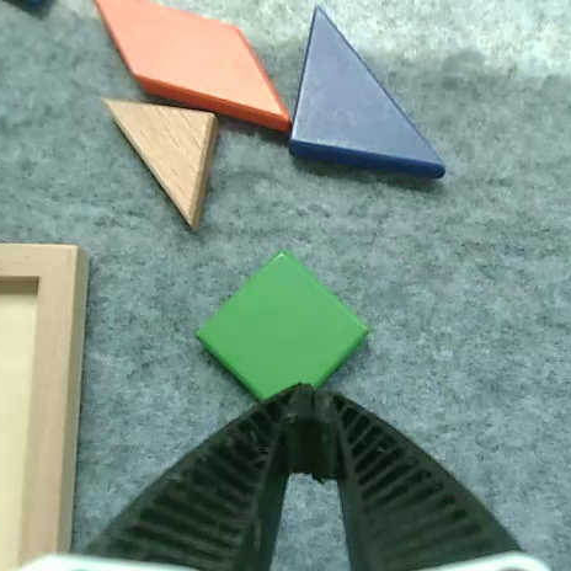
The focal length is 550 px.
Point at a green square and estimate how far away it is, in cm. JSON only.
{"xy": [283, 332], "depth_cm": 15.6}
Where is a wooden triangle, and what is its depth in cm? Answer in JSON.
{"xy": [174, 138], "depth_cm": 16.5}
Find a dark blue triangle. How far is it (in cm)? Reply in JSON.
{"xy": [350, 122], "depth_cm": 16.8}
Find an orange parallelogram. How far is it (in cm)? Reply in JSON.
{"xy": [193, 60], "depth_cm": 17.0}
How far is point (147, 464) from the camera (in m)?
0.159
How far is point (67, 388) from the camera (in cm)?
15.2
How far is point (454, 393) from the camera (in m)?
0.166
